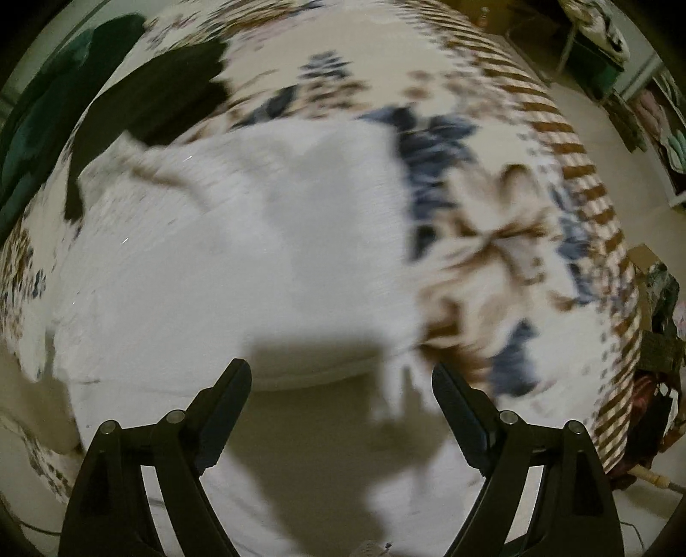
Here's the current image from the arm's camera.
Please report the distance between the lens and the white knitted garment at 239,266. Roughly 19.0 cm.
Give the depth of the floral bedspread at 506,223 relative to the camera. Roughly 18.2 cm.
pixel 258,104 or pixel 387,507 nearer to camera Pixel 387,507.
